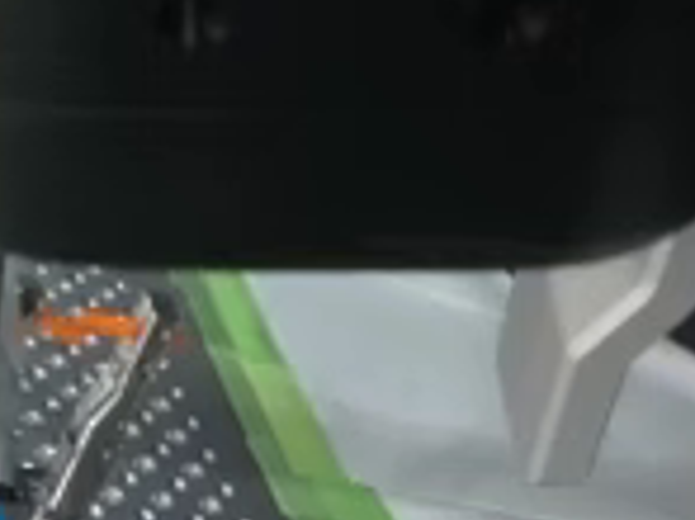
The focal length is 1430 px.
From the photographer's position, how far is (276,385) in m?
0.61

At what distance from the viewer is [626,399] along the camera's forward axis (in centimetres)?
80.0

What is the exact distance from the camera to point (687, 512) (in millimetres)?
702

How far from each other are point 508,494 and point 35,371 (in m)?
0.22

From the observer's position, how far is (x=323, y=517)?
0.53 m

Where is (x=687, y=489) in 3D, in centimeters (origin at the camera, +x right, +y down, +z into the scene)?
(16.6, 11.3, 72.7)

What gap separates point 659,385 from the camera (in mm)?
846

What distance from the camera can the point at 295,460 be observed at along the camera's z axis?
0.56 meters

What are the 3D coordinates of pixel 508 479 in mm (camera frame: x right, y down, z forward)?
(70, 97, 638)

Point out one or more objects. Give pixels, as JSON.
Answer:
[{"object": "orange-tipped clip", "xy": [92, 328]}]

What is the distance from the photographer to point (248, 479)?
1.744 ft

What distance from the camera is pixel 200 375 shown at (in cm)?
58.6
